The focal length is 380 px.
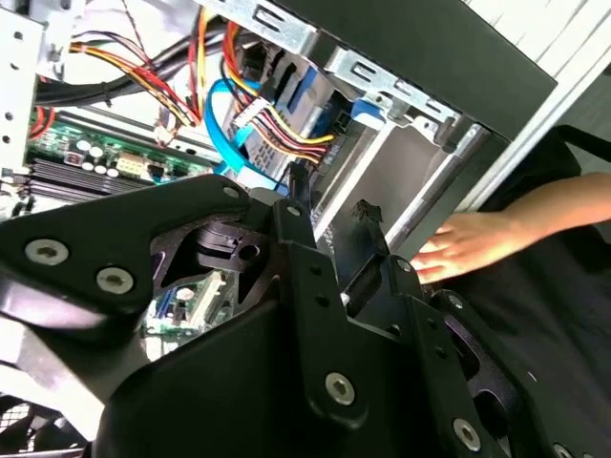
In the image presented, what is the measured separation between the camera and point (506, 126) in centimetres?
20.3

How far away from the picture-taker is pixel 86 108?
292mm

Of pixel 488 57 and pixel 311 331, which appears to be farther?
pixel 488 57

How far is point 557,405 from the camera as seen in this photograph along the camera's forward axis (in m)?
0.089

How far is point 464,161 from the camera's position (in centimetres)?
21.4

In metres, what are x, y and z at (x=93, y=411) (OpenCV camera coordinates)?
(-0.034, 0.030, 0.060)

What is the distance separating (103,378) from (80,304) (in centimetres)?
1.3

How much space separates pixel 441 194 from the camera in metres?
0.224

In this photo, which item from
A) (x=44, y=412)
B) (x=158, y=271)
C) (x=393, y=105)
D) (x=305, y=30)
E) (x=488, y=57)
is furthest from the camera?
(x=44, y=412)

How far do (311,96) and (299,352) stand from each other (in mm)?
167

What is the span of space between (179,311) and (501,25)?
45.8cm

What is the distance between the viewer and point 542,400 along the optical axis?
0.289ft

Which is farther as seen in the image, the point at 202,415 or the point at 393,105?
the point at 393,105

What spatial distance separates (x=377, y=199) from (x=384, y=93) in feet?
0.366

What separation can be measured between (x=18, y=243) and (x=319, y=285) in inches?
2.26

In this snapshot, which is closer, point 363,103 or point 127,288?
point 127,288

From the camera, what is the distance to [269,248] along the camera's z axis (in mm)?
110

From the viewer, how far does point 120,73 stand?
11.17 inches

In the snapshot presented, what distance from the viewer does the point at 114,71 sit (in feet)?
0.924

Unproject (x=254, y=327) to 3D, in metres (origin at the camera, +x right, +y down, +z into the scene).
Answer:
(-0.010, 0.021, 0.077)

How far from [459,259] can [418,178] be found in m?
0.293

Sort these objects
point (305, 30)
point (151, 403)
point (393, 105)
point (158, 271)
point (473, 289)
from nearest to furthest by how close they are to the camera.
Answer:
point (151, 403), point (158, 271), point (305, 30), point (393, 105), point (473, 289)

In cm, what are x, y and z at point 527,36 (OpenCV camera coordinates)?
(22.3, -19.0, 37.2)
